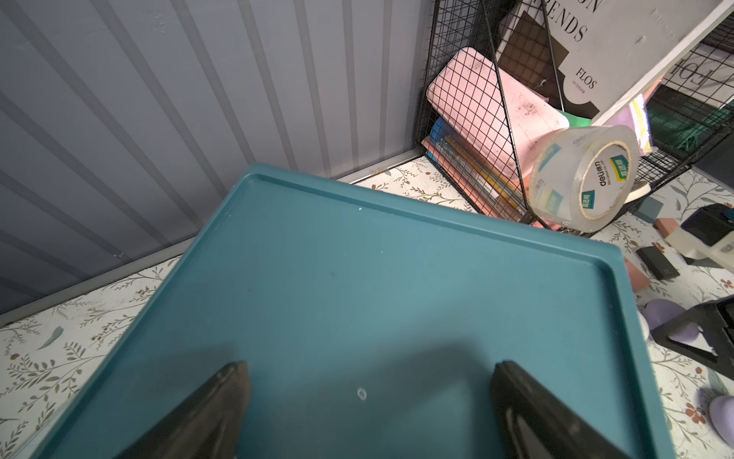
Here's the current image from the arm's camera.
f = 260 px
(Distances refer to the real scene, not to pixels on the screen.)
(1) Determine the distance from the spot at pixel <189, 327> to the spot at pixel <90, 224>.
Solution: Roughly 375 mm.
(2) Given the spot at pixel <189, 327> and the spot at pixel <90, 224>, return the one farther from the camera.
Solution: The spot at pixel <90, 224>.
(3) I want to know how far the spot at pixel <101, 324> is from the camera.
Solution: Roughly 332 mm.
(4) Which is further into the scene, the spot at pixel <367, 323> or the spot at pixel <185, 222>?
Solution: The spot at pixel <185, 222>.
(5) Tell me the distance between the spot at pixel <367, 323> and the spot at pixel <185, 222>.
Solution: Roughly 415 mm.
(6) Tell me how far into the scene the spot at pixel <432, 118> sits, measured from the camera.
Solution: Roughly 450 mm.
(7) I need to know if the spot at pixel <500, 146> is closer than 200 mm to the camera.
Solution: No.
